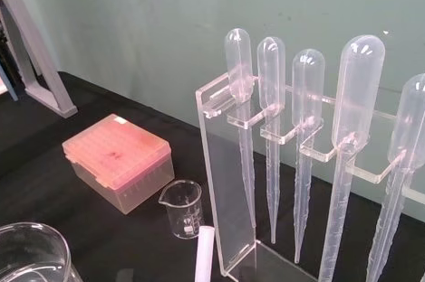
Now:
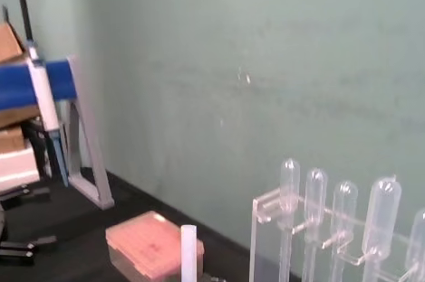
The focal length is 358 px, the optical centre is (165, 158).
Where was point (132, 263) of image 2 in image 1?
[94, 176]
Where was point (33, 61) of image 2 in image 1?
out of view
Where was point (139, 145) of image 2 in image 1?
[105, 39]
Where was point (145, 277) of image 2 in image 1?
[108, 189]
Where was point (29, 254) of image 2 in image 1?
out of view
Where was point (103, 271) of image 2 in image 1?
[70, 187]
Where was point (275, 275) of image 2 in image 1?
[238, 173]
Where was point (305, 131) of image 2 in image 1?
out of view
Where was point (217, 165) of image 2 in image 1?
[191, 49]
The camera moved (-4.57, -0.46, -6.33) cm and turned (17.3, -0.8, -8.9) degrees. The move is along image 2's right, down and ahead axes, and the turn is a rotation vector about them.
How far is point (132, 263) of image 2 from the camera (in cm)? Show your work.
In image 1: (94, 176)
Lens distortion: small
Without the rotation = (94, 176) rotated by (-17.3, 0.8, 8.9) degrees = (84, 277)
Disparity in x = 84 − 132 = -48 px
Pixels from centre = 84 − 165 = -81 px
Depth = (focal length × move right − pixels from centre × move ahead) ÷ disparity = (358 × (-4.57) − (-81) × (-6.33)) ÷ (-48) = (-1636.06 − 512.73) ÷ (-48) = -2148.79 ÷ (-48) = 44.8 cm
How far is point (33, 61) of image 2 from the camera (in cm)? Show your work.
In image 1: out of view, so can't triangulate
Depth ≈ 56.8 cm
